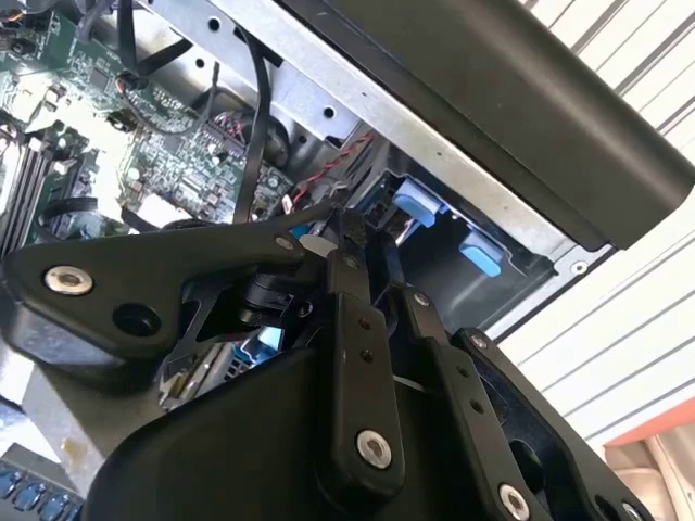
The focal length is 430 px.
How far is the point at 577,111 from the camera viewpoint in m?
0.12

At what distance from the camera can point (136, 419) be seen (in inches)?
2.56

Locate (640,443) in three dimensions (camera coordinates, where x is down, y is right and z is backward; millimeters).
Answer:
(231, 369, -534)

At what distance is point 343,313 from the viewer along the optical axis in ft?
0.30

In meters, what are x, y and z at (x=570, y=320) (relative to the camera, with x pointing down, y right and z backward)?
(0.050, 0.183, -0.350)

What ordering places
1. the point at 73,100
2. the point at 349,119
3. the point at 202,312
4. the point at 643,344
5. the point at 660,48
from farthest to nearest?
the point at 643,344
the point at 73,100
the point at 660,48
the point at 349,119
the point at 202,312

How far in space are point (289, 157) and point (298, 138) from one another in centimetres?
1.5

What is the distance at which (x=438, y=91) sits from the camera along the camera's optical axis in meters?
0.12

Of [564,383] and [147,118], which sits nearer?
[147,118]

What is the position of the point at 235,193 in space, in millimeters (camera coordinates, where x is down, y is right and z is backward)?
(-48, -80, -309)

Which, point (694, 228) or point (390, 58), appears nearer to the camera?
point (390, 58)

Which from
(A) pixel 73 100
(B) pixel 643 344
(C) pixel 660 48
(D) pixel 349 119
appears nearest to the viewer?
(D) pixel 349 119

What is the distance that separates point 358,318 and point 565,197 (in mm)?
80

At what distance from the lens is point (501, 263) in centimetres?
15.4

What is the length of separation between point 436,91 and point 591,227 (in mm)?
65

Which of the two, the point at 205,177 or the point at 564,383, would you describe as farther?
the point at 564,383

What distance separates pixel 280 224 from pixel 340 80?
1.76 inches

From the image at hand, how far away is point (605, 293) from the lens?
13.15 inches

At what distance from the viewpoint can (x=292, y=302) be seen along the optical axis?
108mm

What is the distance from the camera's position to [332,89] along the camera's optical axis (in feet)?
0.41

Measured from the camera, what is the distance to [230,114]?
0.903 ft

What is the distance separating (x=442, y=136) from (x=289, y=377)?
85 millimetres

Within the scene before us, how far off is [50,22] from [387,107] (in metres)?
0.27
